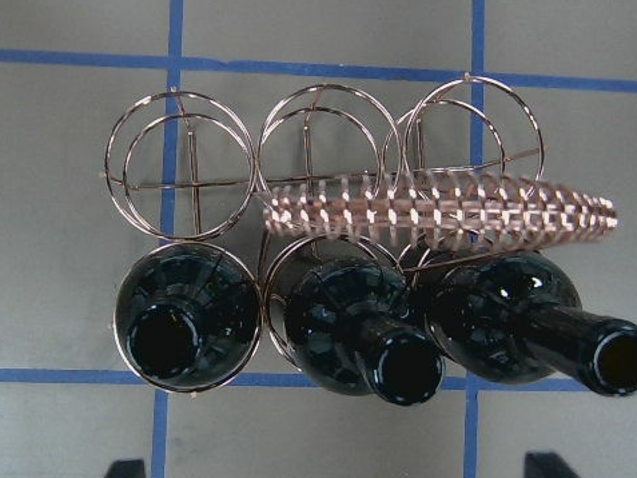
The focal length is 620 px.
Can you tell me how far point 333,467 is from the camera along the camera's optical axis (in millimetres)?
470

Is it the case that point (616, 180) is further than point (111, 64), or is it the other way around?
point (616, 180)

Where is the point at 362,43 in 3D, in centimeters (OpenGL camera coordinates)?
(3.4, 15.2, -48.0)

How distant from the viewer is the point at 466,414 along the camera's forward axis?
19.03 inches

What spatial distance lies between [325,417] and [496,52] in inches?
12.34

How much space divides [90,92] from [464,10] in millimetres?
296

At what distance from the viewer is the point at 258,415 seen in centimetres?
46.5

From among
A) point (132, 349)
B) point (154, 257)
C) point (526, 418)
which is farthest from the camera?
point (526, 418)

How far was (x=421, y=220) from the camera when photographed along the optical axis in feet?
0.50

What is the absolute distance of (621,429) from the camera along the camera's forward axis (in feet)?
1.63

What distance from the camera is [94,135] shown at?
45.5 cm

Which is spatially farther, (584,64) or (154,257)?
(584,64)

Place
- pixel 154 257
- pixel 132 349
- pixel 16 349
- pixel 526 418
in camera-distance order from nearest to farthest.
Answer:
pixel 132 349 → pixel 154 257 → pixel 16 349 → pixel 526 418

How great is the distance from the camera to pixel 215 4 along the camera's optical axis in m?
0.47

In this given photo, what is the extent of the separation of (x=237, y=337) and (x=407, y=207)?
17.1 cm

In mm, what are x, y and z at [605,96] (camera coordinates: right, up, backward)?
(228, 113, -501)

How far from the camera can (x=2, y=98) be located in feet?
1.47

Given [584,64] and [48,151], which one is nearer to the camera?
[48,151]

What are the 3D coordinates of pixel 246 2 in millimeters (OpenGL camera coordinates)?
(-55, 182, -471)

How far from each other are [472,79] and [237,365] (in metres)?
0.31

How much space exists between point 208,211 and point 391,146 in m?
0.15

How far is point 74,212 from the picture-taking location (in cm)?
45.2

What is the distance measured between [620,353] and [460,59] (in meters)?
0.32
